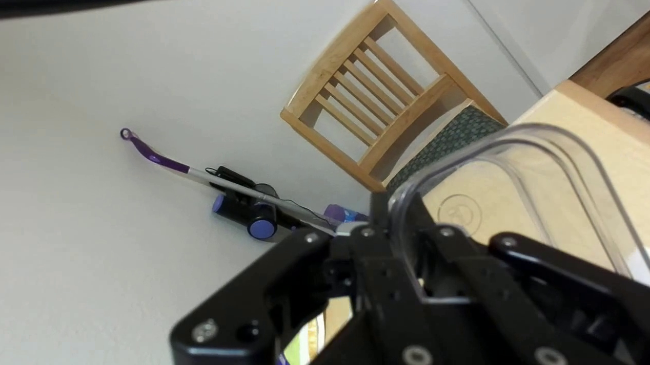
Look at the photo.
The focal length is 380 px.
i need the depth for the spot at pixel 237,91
Around 116.8 centimetres
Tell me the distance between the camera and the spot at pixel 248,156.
Around 130.3 centimetres
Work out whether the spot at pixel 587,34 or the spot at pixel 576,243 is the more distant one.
The spot at pixel 587,34
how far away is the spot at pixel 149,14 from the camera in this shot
Around 101.9 centimetres
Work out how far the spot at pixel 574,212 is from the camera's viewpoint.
Around 45.6 centimetres
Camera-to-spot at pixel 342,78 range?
Around 118.5 centimetres
